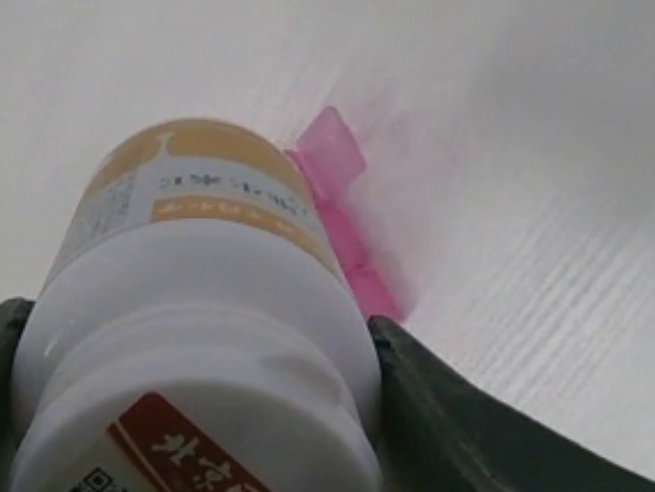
Relative to the camera, the surface at [575, 10] sits at a depth of 13.1 inches.
Between the surface at [398, 394] and the surface at [79, 49], the one closer to the camera is the surface at [398, 394].
In camera coordinates, the surface at [67, 35] has a depth of 17.0 inches.
The z-distance from the camera to the surface at [166, 329] is 3.9 inches.
